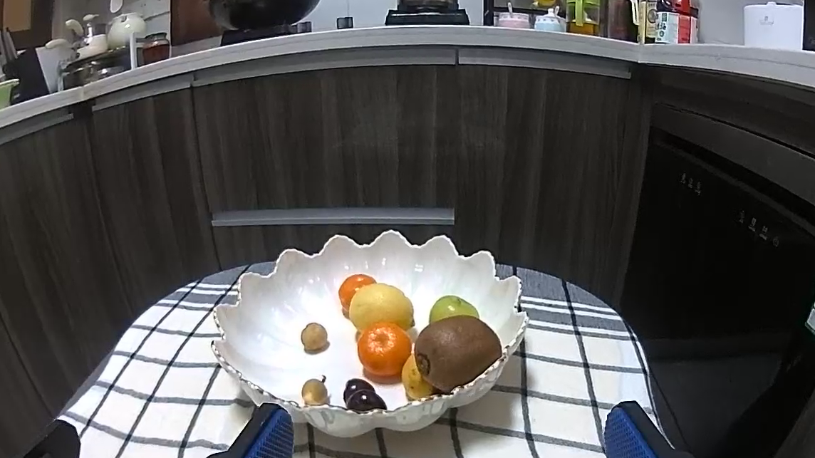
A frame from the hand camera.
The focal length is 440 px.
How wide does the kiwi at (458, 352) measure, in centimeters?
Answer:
approximately 6.0 centimeters
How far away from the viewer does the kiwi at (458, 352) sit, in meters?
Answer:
approximately 0.302 meters
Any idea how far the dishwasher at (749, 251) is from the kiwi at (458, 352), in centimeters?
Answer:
approximately 45.6 centimeters
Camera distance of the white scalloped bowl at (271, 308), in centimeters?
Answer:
approximately 43.7 centimeters
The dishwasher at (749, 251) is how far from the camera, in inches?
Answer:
approximately 19.5 inches
